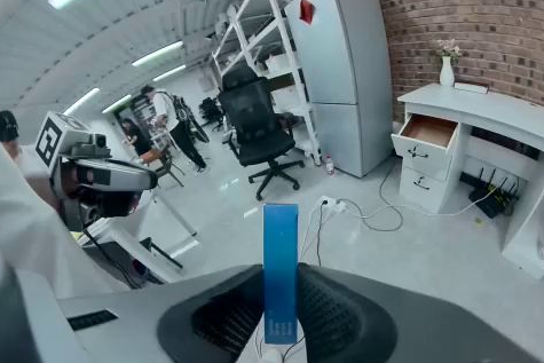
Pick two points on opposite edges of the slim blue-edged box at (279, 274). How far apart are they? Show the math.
Physical size ~ 2.0 cm
Endpoints: (263, 274), (296, 274)
Size in pixels = 296 - 263 = 33 px
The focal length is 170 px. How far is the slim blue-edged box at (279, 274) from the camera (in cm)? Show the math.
Depth = focal length * physical size / size in pixels = 170 * 2.0 / 33 = 10.3 cm
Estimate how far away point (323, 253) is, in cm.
112.5
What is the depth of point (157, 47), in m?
3.51
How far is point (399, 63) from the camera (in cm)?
121.5
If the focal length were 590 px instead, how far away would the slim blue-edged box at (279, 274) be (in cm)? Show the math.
Depth = focal length * physical size / size in pixels = 590 * 2.0 / 33 = 35.8 cm
